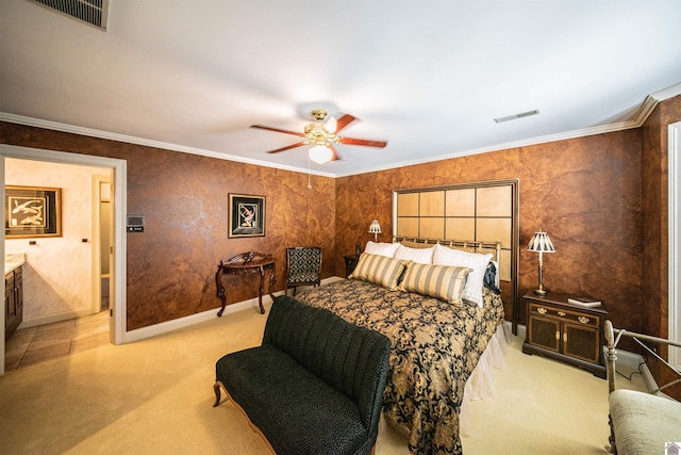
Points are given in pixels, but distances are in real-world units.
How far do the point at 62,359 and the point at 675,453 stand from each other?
185 inches

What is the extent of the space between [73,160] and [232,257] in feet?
6.93

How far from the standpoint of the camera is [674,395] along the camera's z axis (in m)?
1.91

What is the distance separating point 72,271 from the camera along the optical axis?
3.76m

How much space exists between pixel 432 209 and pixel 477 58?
101 inches

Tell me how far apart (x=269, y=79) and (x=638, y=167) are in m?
3.58

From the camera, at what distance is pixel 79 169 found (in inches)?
149

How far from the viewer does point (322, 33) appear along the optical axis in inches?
52.1

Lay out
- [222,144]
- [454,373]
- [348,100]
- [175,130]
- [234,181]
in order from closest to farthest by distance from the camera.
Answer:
[454,373], [348,100], [175,130], [222,144], [234,181]

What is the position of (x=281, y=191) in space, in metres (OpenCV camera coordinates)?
(-1.09, -0.67, 4.52)

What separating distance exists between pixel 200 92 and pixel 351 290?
2287 mm

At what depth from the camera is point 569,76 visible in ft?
5.59

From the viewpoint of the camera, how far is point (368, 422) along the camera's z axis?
4.40ft

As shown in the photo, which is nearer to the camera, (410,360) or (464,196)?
(410,360)

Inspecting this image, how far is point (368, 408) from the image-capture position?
53.2 inches

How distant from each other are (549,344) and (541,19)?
2900mm

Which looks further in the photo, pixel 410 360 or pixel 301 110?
pixel 301 110

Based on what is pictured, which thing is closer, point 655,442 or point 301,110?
point 655,442

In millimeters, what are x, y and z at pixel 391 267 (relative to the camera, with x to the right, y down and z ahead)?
(599, 479, 2910)

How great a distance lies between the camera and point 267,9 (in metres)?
1.17

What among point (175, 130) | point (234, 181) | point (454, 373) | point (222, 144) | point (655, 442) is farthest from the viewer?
point (234, 181)

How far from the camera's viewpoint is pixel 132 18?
1.24 m

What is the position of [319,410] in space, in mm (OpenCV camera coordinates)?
(-115, 1019, 1367)
